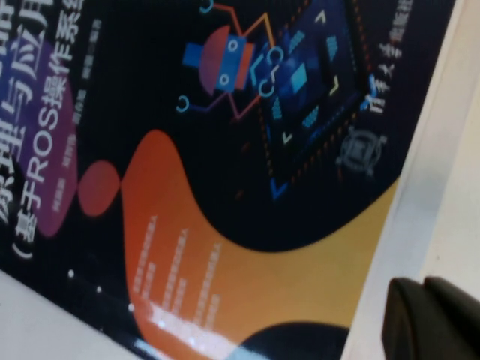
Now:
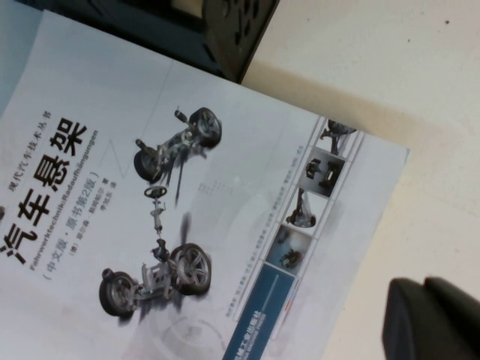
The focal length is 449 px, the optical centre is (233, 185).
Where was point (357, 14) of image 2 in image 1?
out of view
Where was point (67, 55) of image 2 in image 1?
out of view
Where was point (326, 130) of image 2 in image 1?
out of view
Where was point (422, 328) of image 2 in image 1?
on the gripper
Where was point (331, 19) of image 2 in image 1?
out of view
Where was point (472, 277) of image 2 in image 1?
out of view
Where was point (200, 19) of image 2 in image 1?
out of view
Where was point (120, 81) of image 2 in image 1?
out of view
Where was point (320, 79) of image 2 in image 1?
out of view
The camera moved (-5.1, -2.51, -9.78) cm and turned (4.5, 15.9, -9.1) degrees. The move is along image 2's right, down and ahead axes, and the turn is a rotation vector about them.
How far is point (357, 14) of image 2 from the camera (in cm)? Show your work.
Match in image 1: out of view, so can't triangulate
Depth ≈ 31.9 cm
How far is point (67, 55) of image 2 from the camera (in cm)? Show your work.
Match in image 1: out of view, so can't triangulate
Depth ≈ 31.8 cm
